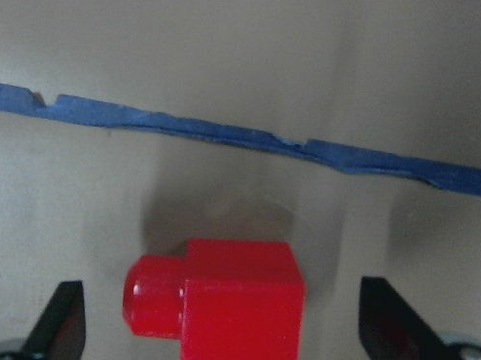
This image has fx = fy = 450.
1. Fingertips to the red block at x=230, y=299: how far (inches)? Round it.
approximately 1 in
